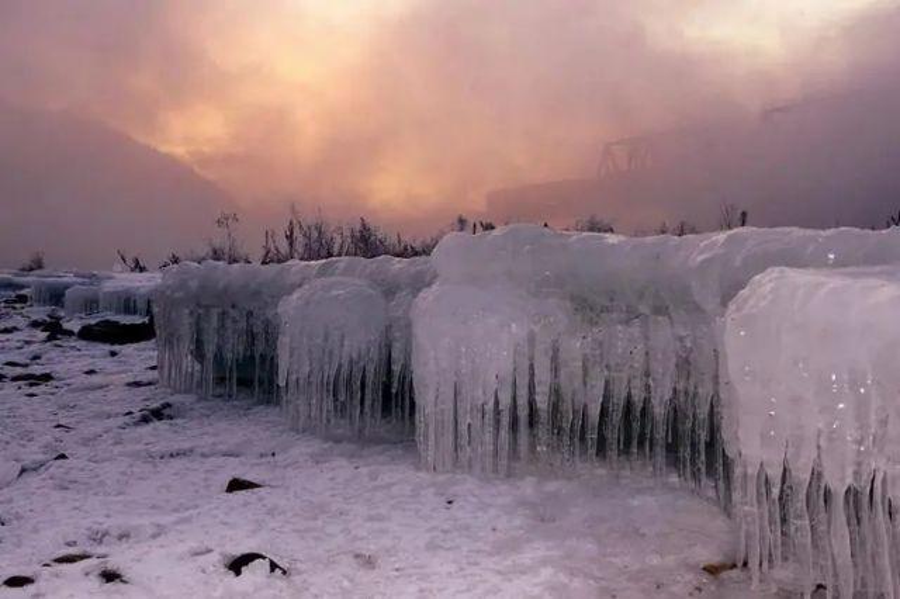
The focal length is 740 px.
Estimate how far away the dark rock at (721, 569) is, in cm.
356.2
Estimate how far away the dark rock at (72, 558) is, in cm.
373.2
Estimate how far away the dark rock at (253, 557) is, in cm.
358.4
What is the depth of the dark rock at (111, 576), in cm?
347.3
